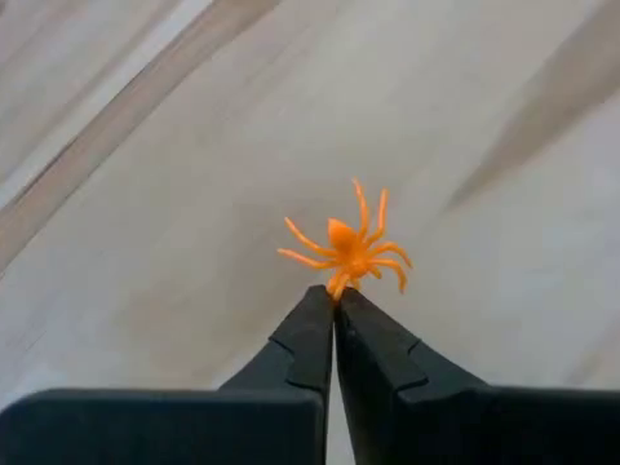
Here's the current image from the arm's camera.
- sensor-to-pixel 553,116 distance (m): 0.15
- depth at pixel 239,300 (m): 0.14
- distance between pixel 513,274 and pixel 217,162 (m): 0.11
- camera range to pixel 217,162 (m): 0.14
- pixel 495,442 depth (from camera) (m): 0.04
